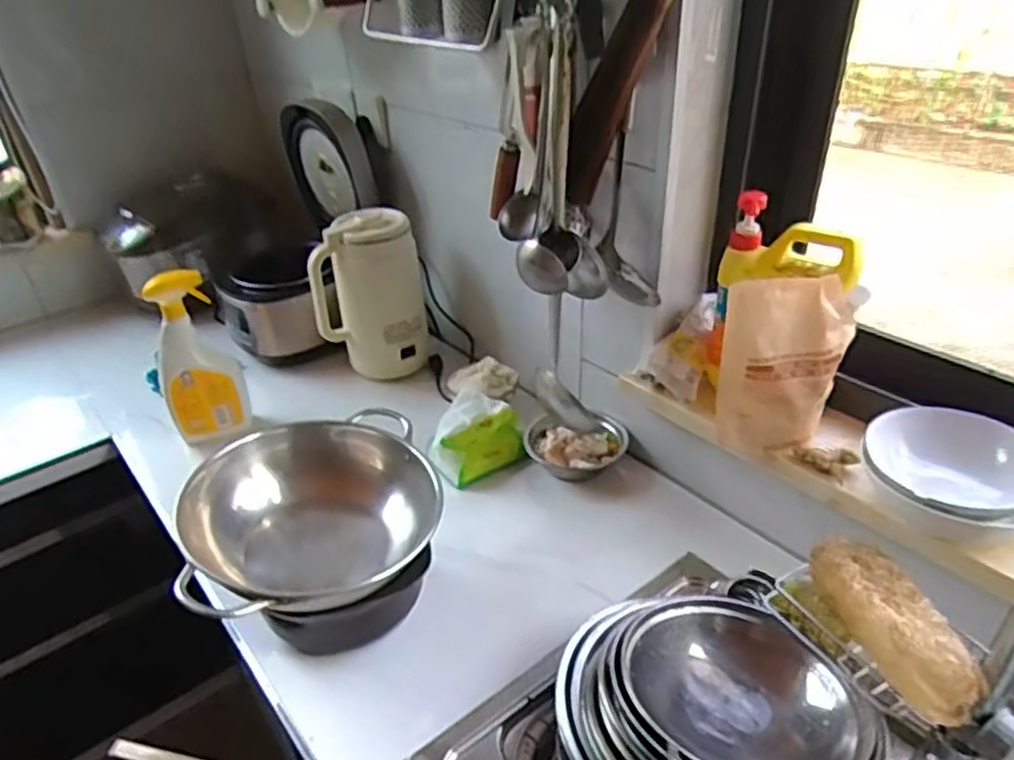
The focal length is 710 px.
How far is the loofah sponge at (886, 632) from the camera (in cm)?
61.0
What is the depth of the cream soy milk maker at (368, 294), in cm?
123.1
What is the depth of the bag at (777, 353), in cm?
76.9
